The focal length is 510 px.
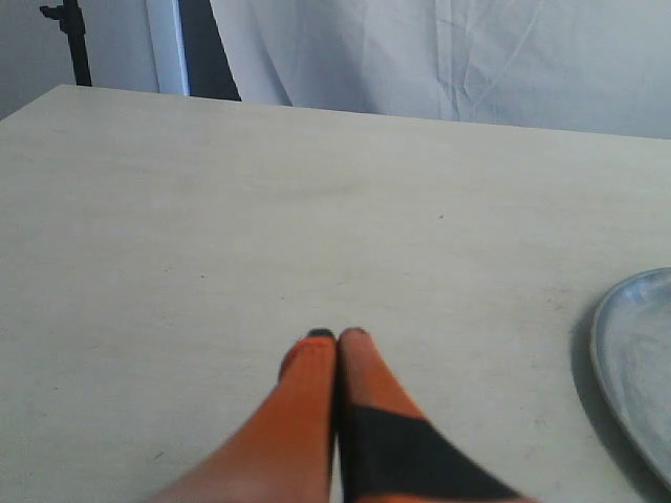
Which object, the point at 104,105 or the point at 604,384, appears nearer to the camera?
the point at 604,384

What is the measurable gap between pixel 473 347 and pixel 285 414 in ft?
0.923

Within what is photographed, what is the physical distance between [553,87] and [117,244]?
0.618m

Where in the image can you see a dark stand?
(72,43)

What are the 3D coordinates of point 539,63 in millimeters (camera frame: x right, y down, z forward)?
(284, -227, 720)

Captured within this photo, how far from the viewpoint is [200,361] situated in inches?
12.49

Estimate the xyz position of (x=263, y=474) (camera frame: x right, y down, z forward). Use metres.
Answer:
(-0.009, 0.030, 0.063)

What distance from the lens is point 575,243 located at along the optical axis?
1.444 ft

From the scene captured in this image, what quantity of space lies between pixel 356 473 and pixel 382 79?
2.407ft

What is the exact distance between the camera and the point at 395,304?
0.367 m

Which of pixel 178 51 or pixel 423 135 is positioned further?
pixel 178 51

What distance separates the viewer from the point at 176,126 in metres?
0.584

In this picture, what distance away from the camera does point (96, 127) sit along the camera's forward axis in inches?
22.42

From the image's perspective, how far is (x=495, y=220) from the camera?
46.3 centimetres

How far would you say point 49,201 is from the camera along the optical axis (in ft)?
1.466

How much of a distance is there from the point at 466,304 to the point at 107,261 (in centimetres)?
26.6

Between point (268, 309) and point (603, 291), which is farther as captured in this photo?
point (603, 291)

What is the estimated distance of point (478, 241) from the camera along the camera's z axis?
1.428ft
